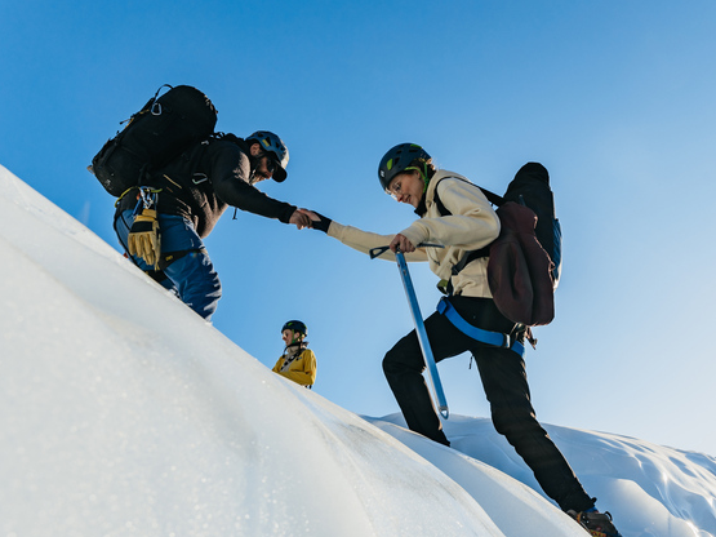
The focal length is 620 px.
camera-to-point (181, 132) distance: 2.7 m
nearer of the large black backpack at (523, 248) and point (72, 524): point (72, 524)
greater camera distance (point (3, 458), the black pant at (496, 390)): the black pant at (496, 390)
